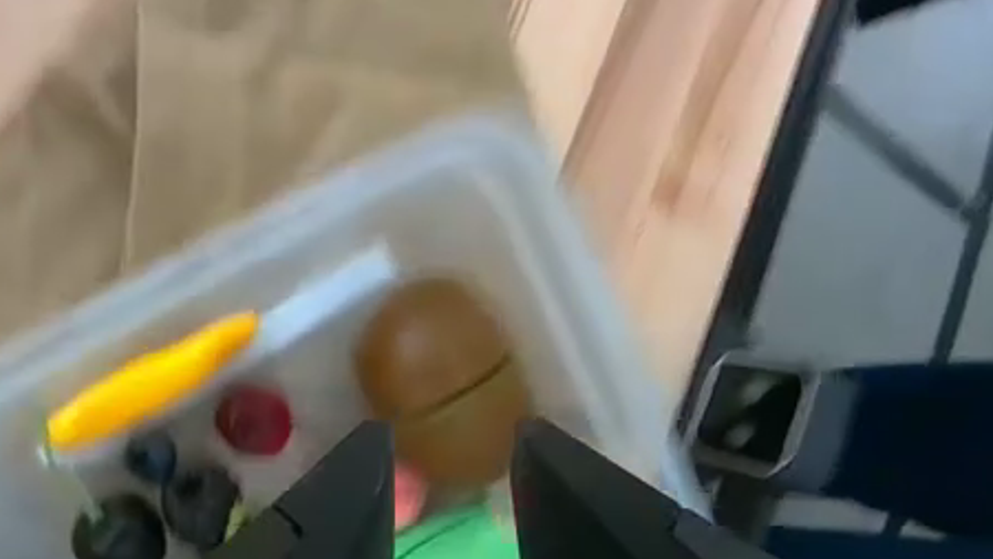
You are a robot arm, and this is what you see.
Input: When the wrist drifts left in the image from above the red strawberry near <254, 418>, is it going away from or toward the brown kiwi near <435, 359>?
Output: away from
Input: Looking from the camera, where would a wedge on the brown kiwi near <435, 359> stop it from drifting sideways into the red strawberry near <254, 418>, right or left?
Output: left
